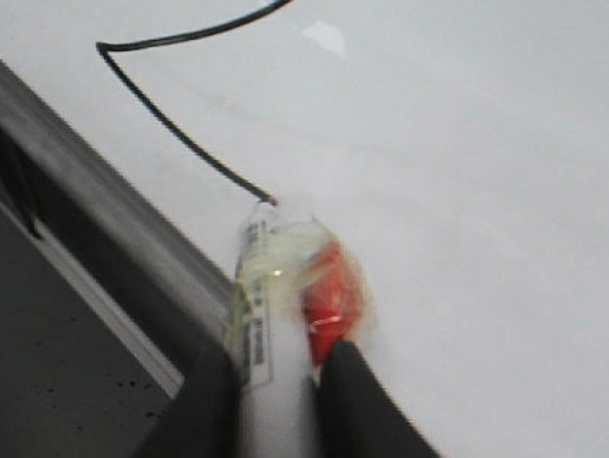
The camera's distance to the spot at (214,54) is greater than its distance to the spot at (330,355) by 4.4 inches.
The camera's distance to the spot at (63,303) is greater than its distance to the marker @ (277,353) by 41.5 inches.
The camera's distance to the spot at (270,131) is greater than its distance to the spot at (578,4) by 1.7 inches.
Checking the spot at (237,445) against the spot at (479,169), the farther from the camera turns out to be the spot at (479,169).
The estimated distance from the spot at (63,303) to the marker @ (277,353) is 44.6 inches.
